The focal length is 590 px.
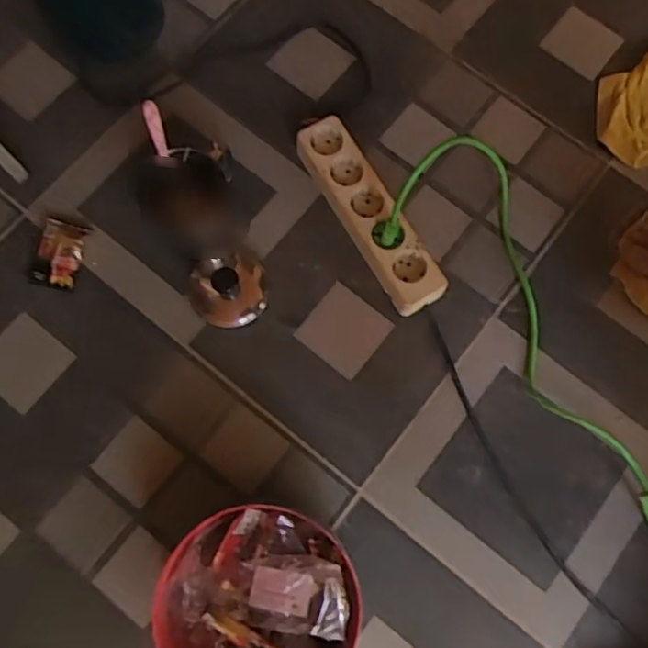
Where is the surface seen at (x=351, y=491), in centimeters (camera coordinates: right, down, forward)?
(2.8, 17.6, 62.3)

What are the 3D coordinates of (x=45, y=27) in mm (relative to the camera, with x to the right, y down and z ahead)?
(-322, -343, 686)

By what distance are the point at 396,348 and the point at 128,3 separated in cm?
50.7

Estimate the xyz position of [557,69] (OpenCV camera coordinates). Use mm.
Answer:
(298, -324, 756)

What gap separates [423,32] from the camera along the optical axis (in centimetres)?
76.0

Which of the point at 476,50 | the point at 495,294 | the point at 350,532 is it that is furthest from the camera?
the point at 476,50

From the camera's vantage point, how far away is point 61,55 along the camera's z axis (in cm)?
70.7

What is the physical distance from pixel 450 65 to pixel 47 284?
1.790ft

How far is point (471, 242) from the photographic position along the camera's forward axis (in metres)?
0.699

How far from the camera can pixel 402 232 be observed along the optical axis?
65.2 centimetres

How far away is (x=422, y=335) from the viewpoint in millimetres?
666

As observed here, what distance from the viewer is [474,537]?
618 millimetres

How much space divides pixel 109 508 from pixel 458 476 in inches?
14.23

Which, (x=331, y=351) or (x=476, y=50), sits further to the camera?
(x=476, y=50)

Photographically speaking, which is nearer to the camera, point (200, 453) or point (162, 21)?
point (200, 453)

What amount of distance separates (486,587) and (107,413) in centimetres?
43.4

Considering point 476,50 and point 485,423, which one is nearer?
point 485,423

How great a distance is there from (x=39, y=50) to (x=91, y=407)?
42.6 centimetres

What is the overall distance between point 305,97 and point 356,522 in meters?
0.501

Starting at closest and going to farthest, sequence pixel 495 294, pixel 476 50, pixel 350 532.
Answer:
1. pixel 350 532
2. pixel 495 294
3. pixel 476 50

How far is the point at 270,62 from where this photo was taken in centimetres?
73.2

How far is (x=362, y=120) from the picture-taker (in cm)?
72.0

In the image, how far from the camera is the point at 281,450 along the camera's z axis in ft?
2.060
